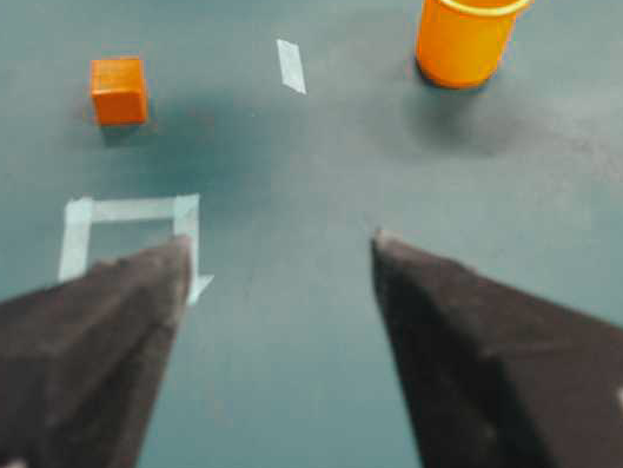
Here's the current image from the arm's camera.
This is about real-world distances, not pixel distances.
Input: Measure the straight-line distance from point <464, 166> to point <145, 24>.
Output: 20.9 cm
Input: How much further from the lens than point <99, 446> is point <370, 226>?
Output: Point <370, 226> sits 25.7 cm further back.
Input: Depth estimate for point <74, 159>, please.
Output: 39.3 cm or so.
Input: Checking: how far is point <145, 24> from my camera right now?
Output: Approximately 44.9 cm.
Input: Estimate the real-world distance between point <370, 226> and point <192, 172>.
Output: ~9.8 cm
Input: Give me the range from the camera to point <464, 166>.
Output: About 40.5 cm from the camera.
